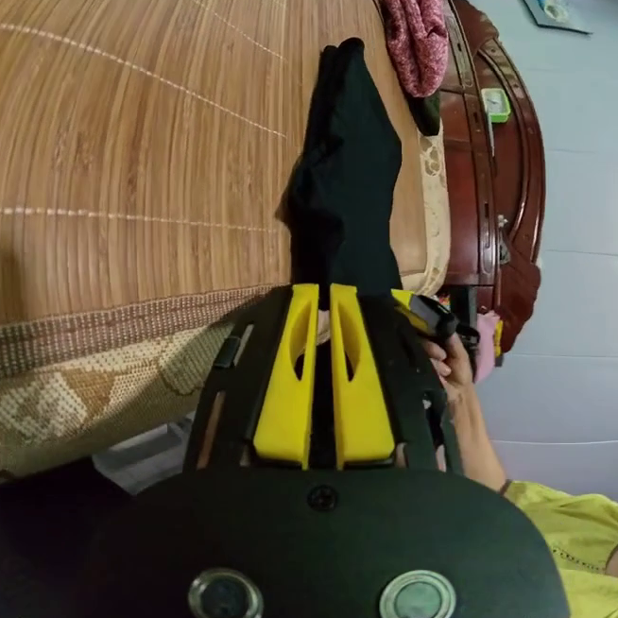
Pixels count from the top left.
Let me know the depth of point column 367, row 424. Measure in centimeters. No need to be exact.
7 centimeters

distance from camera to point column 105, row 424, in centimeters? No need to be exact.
8 centimeters

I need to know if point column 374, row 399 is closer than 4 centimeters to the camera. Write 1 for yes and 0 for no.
0

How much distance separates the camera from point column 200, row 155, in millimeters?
100 millimeters

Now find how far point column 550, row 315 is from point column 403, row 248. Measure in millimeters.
1070 millimeters

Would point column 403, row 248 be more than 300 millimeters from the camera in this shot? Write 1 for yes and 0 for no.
1

